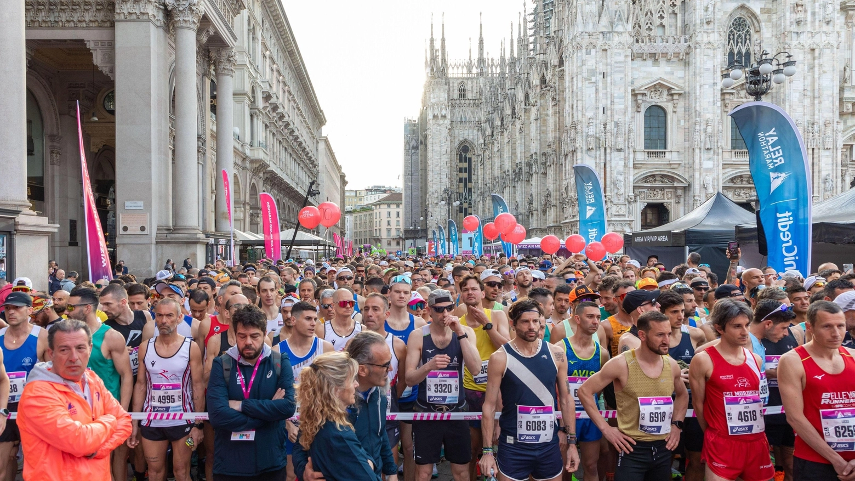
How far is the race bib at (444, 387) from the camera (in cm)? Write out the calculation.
Edges: (425, 389), (459, 389)
Real size: about 28.9 cm
Size in the image = 459 - 425 = 34 px
Focal length: about 630 px
Distance = focal length * real size / size in the image = 630 * 28.9 / 34 = 535.5 cm
